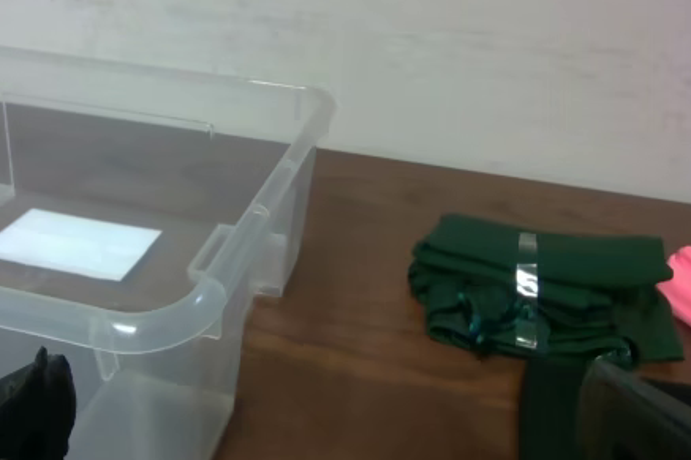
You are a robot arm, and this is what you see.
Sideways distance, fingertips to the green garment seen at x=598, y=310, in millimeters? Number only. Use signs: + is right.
179

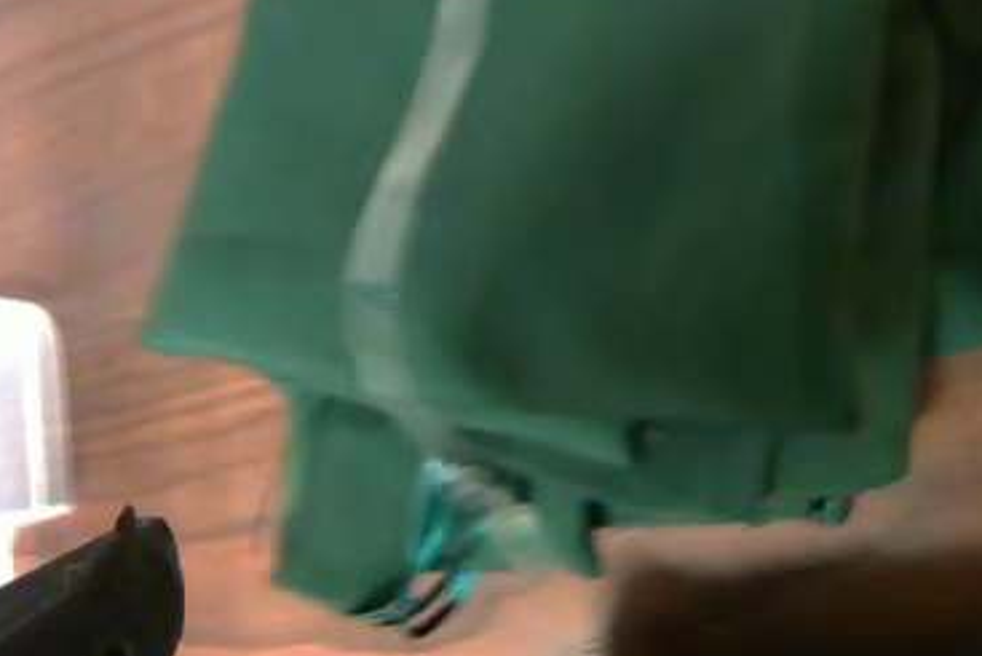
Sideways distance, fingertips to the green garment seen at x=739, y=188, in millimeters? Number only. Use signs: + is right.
19

